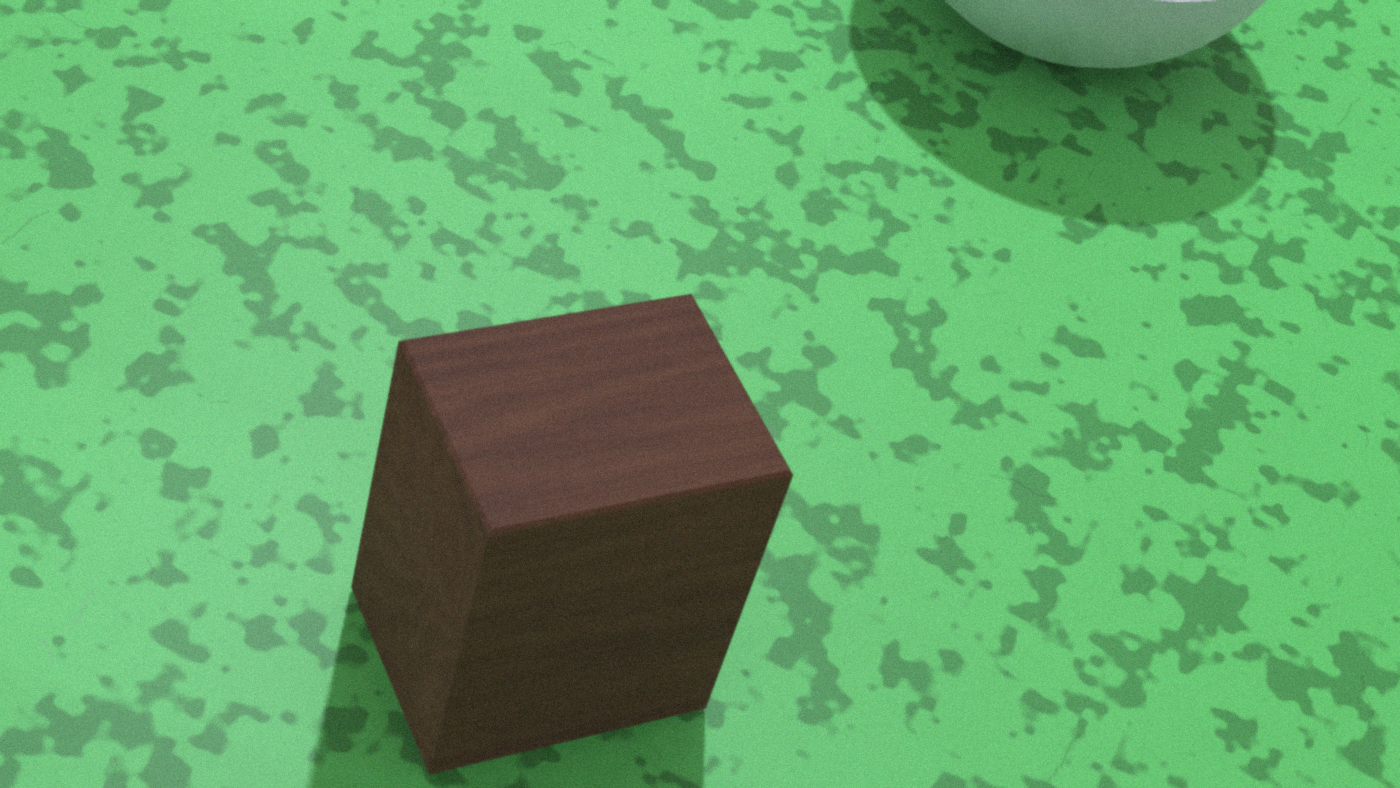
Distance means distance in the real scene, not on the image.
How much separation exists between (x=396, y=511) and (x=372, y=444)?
4.8 centimetres

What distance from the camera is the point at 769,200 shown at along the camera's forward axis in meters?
0.46

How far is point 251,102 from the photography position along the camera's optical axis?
0.45 m

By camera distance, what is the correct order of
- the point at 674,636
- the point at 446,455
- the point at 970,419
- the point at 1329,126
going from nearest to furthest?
the point at 446,455 → the point at 674,636 → the point at 970,419 → the point at 1329,126

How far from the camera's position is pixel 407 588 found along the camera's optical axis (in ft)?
1.17

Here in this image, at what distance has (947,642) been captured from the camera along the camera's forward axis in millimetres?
398

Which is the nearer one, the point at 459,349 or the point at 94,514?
the point at 459,349

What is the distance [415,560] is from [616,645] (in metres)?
0.03

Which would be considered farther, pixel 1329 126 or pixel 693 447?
pixel 1329 126

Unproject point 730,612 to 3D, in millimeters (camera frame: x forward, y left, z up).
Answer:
(361, -4, -31)

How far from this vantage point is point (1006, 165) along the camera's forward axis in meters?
0.48

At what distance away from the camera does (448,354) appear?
341 mm

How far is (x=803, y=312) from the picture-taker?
1.451 ft

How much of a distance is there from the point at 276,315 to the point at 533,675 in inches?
3.69

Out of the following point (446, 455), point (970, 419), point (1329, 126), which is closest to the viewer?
point (446, 455)

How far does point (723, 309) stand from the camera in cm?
43.8

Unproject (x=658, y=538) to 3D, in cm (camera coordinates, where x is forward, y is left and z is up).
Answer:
(33.8, 0.6, -1.9)

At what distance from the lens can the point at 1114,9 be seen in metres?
0.47

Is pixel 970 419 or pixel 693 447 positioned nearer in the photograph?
pixel 693 447

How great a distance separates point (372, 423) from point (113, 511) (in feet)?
0.15

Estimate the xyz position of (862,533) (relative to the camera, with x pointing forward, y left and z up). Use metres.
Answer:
(0.410, -0.026, -0.023)

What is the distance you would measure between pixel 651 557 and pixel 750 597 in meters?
0.06

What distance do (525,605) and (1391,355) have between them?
0.20 meters
